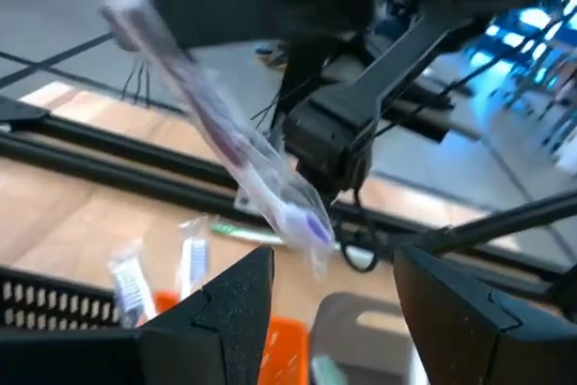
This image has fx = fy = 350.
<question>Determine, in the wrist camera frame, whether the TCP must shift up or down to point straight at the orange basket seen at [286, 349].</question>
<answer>down</answer>
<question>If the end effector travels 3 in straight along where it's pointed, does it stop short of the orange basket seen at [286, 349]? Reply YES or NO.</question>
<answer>YES</answer>
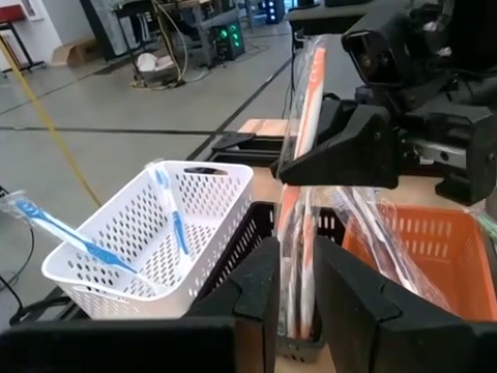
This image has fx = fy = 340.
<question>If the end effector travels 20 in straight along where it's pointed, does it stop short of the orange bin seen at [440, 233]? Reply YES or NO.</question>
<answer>NO</answer>
